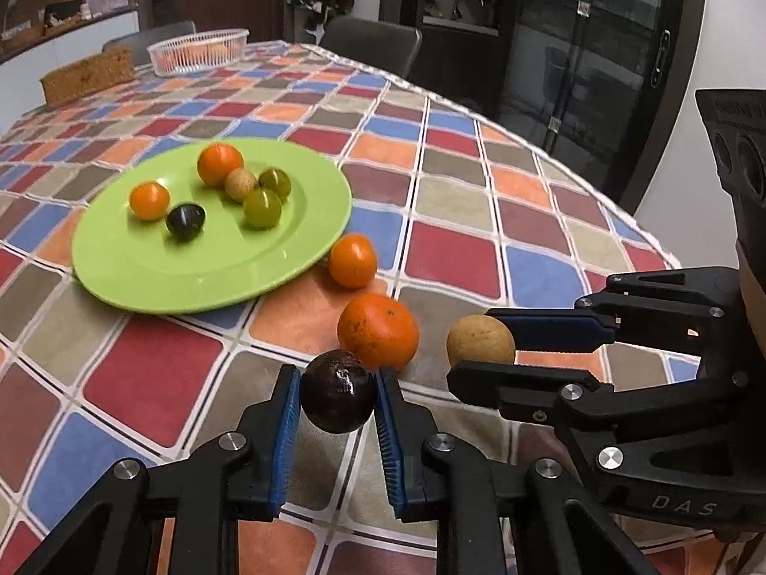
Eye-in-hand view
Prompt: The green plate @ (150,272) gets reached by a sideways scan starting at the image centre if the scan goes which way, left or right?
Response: Left.

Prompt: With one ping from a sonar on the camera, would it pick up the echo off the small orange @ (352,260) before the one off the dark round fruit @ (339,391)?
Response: No.

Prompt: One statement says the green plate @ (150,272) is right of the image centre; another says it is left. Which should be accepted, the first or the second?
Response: The second.

